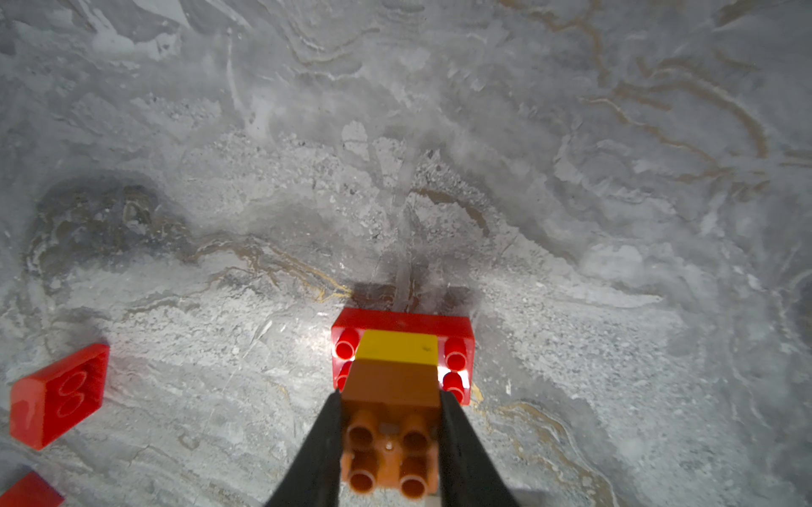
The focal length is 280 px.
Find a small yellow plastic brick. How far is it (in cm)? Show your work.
Position in the image: (385, 345)
Endpoints: (359, 344), (437, 350)
Span in pixels = √((437 - 359)² + (350 - 344)²) = 78 px
Physical span ≈ 3.0 cm
Depth = focal length × physical span / span in pixels = 280 × 3.0 / 78 = 10.8 cm
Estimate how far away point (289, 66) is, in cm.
12.3
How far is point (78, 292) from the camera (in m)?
0.162
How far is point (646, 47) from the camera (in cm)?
10.7
